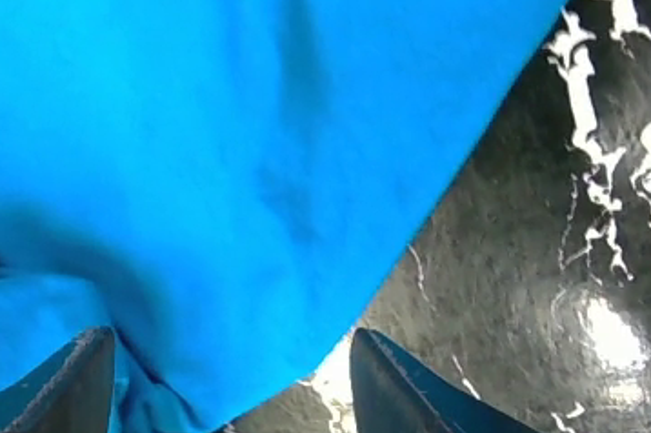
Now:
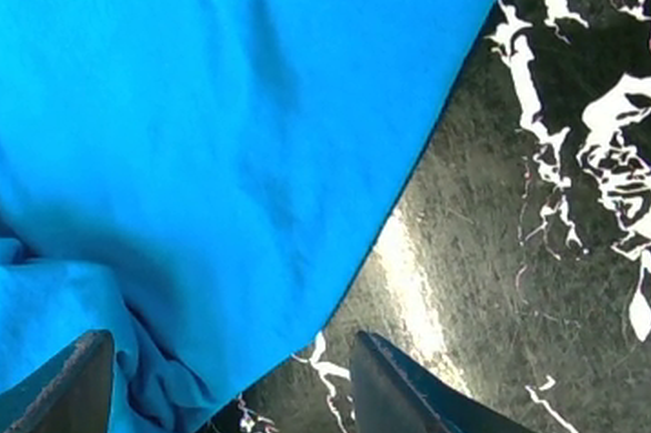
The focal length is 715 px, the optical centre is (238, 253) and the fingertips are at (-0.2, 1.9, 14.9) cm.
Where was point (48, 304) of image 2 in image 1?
[22, 324]
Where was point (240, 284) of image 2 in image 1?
[245, 303]
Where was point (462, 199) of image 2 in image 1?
[501, 218]
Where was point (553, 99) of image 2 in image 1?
[611, 117]
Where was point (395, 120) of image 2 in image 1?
[439, 130]
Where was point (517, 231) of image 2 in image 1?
[558, 254]
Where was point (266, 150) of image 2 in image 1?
[286, 157]
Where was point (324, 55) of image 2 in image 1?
[363, 55]
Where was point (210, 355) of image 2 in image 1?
[200, 378]
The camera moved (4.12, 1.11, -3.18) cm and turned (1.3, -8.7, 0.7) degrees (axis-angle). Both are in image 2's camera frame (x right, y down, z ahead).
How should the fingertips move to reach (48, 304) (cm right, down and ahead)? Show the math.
In image 1: (22, 324)
Lens distortion: small
Corrected for the turn = (22, 324) rotated by (-1.3, 8.7, -0.7) degrees = (137, 340)
Shift in x = 137 − 48 = 89 px
Pixels from centre = 137 − 238 = -101 px
Depth = (focal length × move right − pixels from centre × move ahead) / shift = (715 × 4.12 − (-101) × (-3.18)) / 89 = (2945.8 − 321.18) / 89 = 2624.62 / 89 = 29.5 cm
Right of the camera = (x − centre x) × depth / focal length = (48 − 238) × 29.5 / 715 = -7.8 cm
Down from the camera = (y − centre y) × depth / focal length = (304 − 253) × 29.5 / 715 = 2.1 cm
From the fingertips = (right, down, depth) − fingertips = (-7.8, 2.1, 29.5) − (-0.2, 1.9, 14.9) = (-7.6, 0.2, 14.6) cm
Would the fingertips close on that exact spot? no
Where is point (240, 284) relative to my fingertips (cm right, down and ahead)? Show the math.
In image 1: (245, 303)
Lens distortion: small
Corrected for the turn = (245, 303) rotated by (-1.3, 8.7, -0.7) degrees = (355, 319)
Shift in x = 355 − 240 = 115 px
Pixels from centre = 355 − 238 = 117 px
Depth = (focal length × move right − pixels from centre × move ahead) / shift = (715 × 4.12 − 117 × (-3.18)) / 115 = (2945.8 − (-372.06)) / 115 = 3317.86 / 115 = 28.9 cm
Right of the camera = (x − centre x) × depth / focal length = (240 − 238) × 28.9 / 715 = 0.1 cm
Down from the camera = (y − centre y) × depth / focal length = (284 − 253) × 28.9 / 715 = 1.3 cm
From the fingertips = (right, down, depth) − fingertips = (0.1, 1.3, 28.9) − (-0.2, 1.9, 14.9) = (0.3, -0.6, 14.0) cm
Would the fingertips close on that exact spot? no
